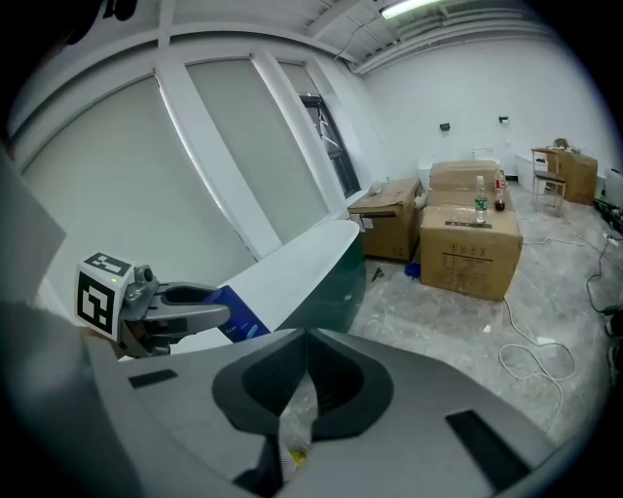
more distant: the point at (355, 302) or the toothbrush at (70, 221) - Not found
sensor-to-point at (413, 313) distance - 0.776 m
the point at (367, 188) ↔ the point at (430, 322) distance - 1.933 m
tub (x, y) - (302, 256)
